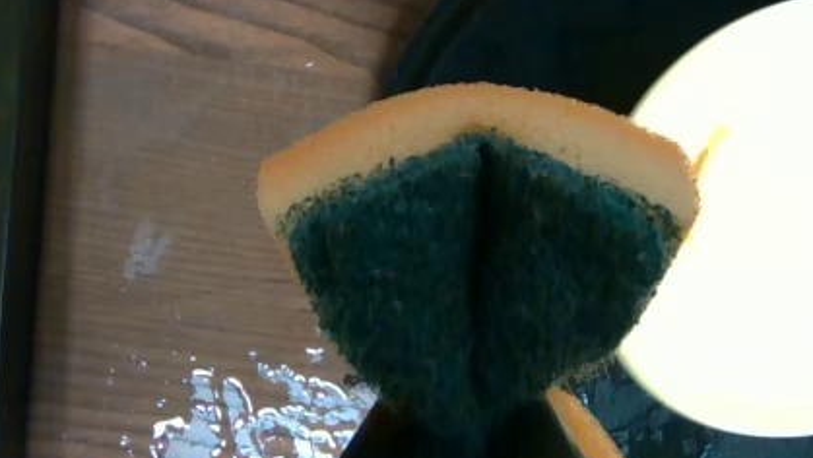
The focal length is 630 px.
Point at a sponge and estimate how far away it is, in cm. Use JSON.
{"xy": [480, 212], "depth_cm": 6.9}
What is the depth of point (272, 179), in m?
0.069
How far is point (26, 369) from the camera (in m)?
0.260
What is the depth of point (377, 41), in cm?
29.8
